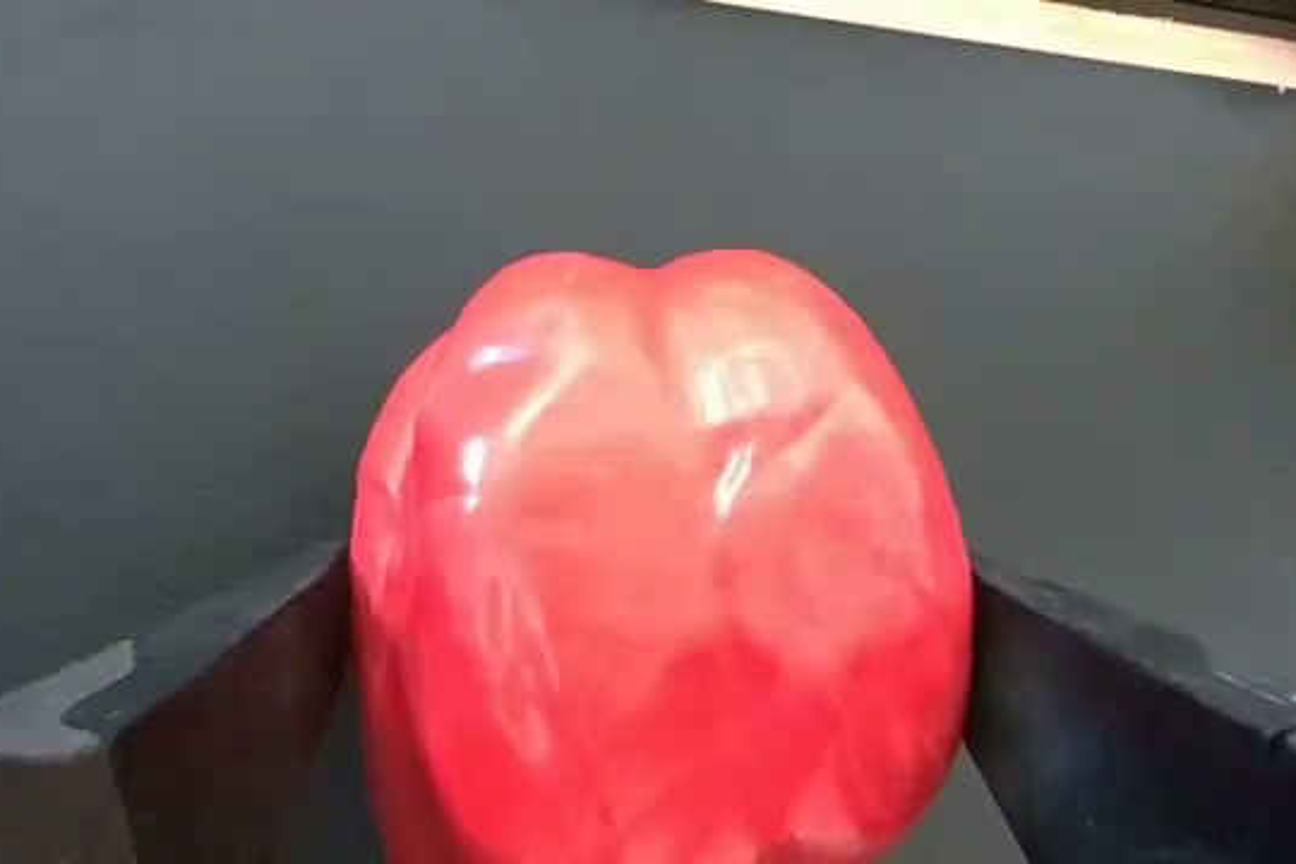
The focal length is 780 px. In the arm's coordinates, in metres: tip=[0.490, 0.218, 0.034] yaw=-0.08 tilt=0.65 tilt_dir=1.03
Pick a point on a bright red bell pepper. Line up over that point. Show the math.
Bright red bell pepper: at (668, 553)
Where the gripper would land: (637, 575)
Error right in the image ~ -0.008 m, after correcting for the viewing angle (in raw pixels, the point is right of the landing spot)
Error up in the image ~ 0.001 m
Image right, in the arm's axes = (cos(yaw), sin(yaw)) = (cos(-0.08), sin(-0.08)) = (0.997, -0.080)
Image up, in the arm's axes = (-sin(yaw), cos(yaw)) = (0.080, 0.997)
Move = error right * image right + error up * image up = -0.008 * (0.997, -0.080) + 0.001 * (0.080, 0.997) = (-0.008, 0.002) m
Goal = tip + move = (0.490, 0.218) + (-0.008, 0.002) = (0.482, 0.220) m
Distance to move = sqrt((-0.008)**2 + 0.002**2) = 0.008 m
Lined up before moving (within 0.02 m)? 0.008 < 0.02, so yes
